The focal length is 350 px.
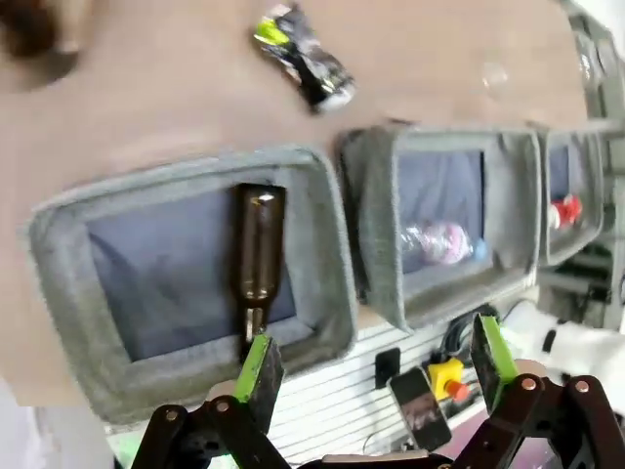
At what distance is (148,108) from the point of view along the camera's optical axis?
1.068 feet

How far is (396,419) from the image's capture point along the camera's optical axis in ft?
2.335

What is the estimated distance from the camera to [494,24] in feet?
1.691

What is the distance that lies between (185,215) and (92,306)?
0.141m

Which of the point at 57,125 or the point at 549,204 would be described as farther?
the point at 549,204

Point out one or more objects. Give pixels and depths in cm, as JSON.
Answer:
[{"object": "black can", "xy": [304, 58], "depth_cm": 34.3}]

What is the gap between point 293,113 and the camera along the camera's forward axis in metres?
0.390

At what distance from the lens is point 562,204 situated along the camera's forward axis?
1.975ft

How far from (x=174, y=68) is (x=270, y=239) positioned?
0.212m

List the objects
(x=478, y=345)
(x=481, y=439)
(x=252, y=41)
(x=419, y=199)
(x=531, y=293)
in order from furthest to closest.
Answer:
(x=531, y=293) > (x=419, y=199) > (x=252, y=41) > (x=478, y=345) > (x=481, y=439)

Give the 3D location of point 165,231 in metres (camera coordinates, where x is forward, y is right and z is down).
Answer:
(0.347, -0.152, -0.009)

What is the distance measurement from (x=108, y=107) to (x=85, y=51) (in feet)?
0.245

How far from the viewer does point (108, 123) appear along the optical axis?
311 mm

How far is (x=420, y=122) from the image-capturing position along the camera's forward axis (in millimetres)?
462

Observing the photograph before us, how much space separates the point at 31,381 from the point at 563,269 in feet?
9.081

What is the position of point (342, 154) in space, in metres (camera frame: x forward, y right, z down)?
(0.414, 0.036, -0.101)

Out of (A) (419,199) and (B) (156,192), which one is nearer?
(B) (156,192)

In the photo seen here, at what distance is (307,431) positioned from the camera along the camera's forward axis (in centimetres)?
62.3
